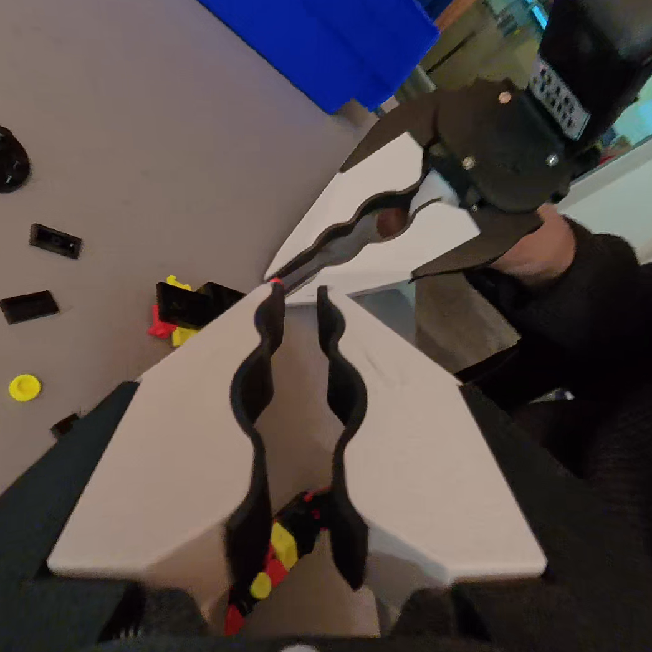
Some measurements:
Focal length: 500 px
Check if the point at column 464, row 343 is closer to camera than the point at column 166, row 40. Yes or no?
Answer:
no
Do you think the point at column 139, row 628 or the point at column 239, row 235 is closer to the camera?
Answer:
point at column 139, row 628
Please compute the straight-line distance between the point at column 588, row 43 and the point at column 239, row 235. Measure in meters. Number only.
Answer:
0.167
